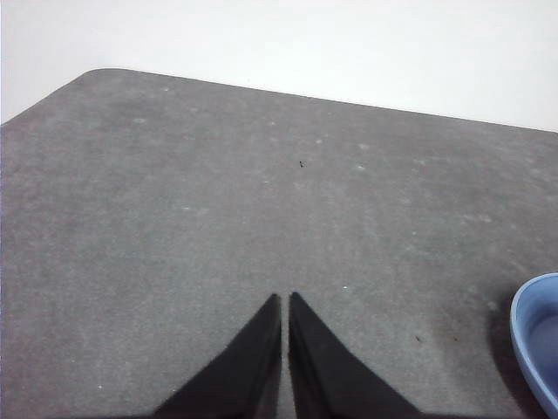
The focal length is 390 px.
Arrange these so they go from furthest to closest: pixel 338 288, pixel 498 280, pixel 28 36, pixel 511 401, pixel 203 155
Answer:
pixel 28 36
pixel 203 155
pixel 498 280
pixel 338 288
pixel 511 401

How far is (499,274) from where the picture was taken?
1.158ft

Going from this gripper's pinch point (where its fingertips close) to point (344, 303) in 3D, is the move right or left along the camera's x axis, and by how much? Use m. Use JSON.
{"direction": "right", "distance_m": 0.043}

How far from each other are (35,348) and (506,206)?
1.558 feet

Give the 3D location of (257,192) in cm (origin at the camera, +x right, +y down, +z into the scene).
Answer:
(-2.9, -1.8, 40.8)

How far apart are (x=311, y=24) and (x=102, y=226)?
47.9 centimetres

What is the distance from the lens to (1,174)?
365 mm

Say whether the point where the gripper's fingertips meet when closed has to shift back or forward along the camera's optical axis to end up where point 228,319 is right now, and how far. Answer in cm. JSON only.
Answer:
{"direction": "forward", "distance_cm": 14.2}

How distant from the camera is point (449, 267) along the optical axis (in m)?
0.351

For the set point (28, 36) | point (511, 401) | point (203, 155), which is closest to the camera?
point (511, 401)

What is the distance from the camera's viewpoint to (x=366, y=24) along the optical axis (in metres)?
0.637

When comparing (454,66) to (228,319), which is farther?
(454,66)

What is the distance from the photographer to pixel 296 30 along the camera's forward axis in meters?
0.640

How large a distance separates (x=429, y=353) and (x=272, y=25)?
0.550m

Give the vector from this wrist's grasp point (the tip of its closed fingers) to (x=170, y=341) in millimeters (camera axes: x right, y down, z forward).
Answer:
(-72, 51, 121)

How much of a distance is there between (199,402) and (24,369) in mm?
200

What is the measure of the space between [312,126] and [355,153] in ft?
0.307

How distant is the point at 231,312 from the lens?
27.1cm

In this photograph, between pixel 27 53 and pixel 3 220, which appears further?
pixel 27 53

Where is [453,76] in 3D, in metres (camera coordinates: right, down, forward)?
(0.291, -0.231, 0.689)

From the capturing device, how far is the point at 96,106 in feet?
1.735

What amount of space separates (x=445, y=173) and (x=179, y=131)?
0.348m

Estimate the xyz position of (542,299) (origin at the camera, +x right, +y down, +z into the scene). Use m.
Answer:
(0.199, 0.070, 0.308)

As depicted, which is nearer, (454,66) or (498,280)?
(498,280)

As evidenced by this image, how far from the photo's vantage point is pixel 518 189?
51.0cm

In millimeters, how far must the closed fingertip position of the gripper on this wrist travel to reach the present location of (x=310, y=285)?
184

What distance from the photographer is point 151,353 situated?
23.6 centimetres
